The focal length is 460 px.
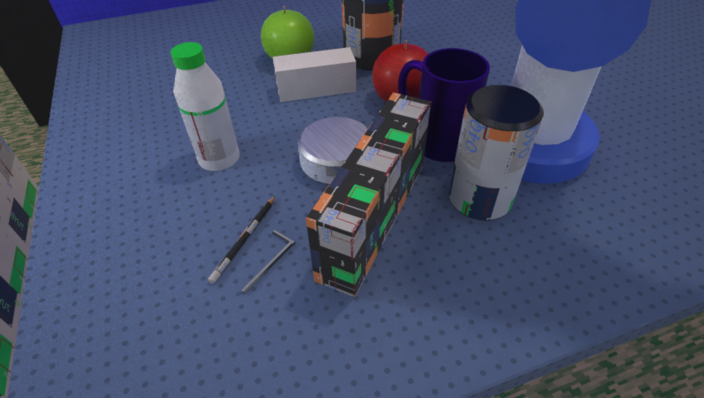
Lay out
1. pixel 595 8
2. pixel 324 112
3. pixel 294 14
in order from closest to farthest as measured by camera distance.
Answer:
pixel 595 8, pixel 324 112, pixel 294 14

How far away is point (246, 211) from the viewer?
483 millimetres

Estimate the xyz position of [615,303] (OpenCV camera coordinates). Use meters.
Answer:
(0.230, 0.091, 0.401)

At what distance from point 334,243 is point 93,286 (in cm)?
23.6

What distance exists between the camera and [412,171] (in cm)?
47.5

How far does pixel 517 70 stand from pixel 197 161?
1.211 feet

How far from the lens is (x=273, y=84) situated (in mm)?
646

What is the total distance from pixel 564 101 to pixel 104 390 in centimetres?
48.1

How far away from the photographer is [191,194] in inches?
19.72

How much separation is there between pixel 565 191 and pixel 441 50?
0.667 ft

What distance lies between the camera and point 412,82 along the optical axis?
0.554 m

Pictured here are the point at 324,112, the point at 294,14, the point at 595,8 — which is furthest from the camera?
the point at 294,14

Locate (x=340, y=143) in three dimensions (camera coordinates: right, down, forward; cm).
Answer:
(-1.2, -6.0, 50.1)

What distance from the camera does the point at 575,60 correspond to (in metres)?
0.404

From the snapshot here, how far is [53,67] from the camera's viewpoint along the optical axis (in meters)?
1.861

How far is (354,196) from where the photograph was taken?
14.59 inches

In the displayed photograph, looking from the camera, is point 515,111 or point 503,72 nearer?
point 515,111

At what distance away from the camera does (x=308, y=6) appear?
32.24 inches

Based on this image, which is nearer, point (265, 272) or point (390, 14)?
point (265, 272)

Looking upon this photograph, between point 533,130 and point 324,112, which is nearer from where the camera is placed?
point 533,130

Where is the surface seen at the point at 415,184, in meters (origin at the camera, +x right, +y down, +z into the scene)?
(0.070, -0.016, 0.506)

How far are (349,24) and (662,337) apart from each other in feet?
4.154

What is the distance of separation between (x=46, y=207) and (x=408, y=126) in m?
0.391
